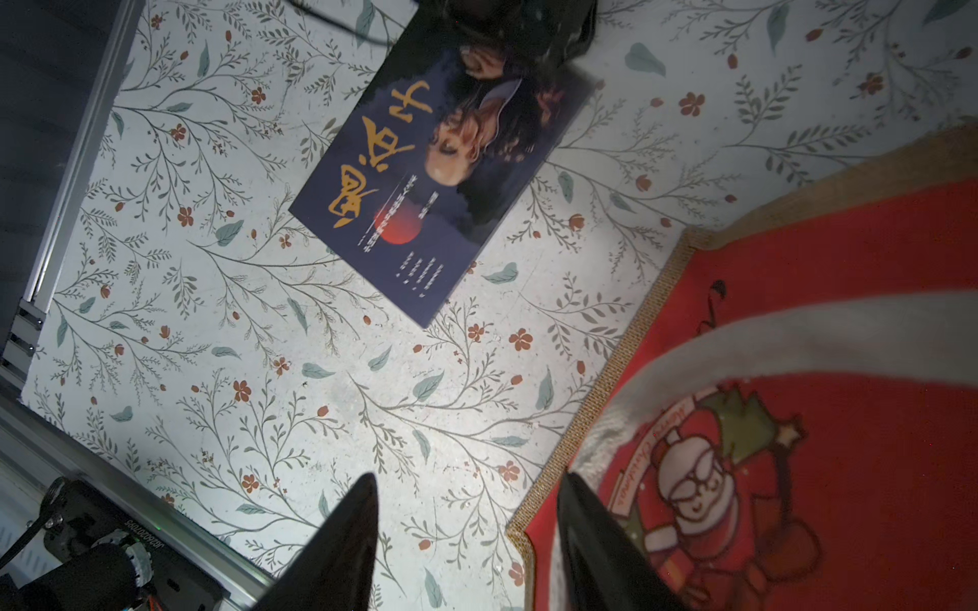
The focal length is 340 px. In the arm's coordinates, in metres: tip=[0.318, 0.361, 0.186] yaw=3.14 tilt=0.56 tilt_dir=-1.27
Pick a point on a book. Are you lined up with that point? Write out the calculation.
Book: pixel (446, 138)
Going straight down, the gripper lands at: (518, 385)
Offset right in the picture ≈ -0.057 m
Offset up in the picture ≈ 0.185 m
Picture right, in the arm's axes = (cos(yaw), sin(yaw)) = (cos(3.14), sin(3.14)) = (-1.000, 0.002)
Picture up, in the arm's axes = (-sin(yaw), cos(yaw)) = (-0.002, -1.000)
Move = offset right * picture right + offset up * picture up = -0.057 * (-1.000, 0.002) + 0.185 * (-0.002, -1.000) = (0.057, -0.185) m
Goal = tip + move = (0.318, 0.361) + (0.057, -0.185) = (0.375, 0.176) m
Length of the move = sqrt(0.057^2 + (-0.185)^2) = 0.194 m
Lined up (within 0.02 m)? 0.194 >= 0.02, so no
